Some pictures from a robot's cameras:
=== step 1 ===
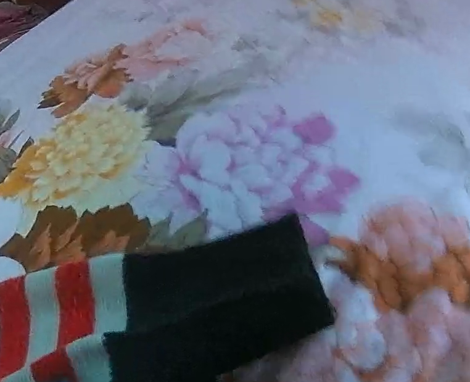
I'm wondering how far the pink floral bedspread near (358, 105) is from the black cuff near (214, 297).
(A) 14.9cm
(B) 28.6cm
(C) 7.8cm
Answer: A
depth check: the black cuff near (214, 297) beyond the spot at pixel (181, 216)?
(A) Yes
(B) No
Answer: B
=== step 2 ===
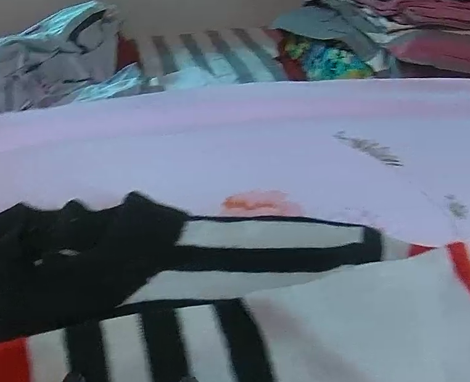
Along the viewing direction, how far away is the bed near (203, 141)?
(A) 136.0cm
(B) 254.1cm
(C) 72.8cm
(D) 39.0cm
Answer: D
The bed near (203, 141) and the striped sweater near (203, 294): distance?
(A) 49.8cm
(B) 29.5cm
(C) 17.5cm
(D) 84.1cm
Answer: C
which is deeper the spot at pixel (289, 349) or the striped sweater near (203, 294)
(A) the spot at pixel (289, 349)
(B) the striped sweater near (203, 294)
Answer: B
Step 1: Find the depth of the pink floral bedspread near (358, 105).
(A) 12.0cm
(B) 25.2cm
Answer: B
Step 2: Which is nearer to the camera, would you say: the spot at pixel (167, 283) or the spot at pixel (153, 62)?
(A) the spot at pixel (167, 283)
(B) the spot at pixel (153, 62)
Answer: A
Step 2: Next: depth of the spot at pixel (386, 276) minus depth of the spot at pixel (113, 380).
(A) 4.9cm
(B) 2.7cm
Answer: A
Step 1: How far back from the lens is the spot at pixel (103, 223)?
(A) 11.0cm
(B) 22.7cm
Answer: B
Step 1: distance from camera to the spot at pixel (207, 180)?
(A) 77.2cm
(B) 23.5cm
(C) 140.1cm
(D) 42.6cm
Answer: B
